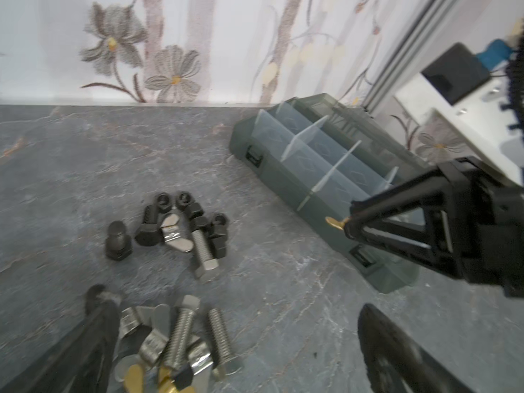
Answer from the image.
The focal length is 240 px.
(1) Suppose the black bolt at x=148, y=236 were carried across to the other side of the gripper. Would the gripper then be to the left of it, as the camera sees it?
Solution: Yes.
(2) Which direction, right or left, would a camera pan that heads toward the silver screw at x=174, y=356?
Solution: Left.
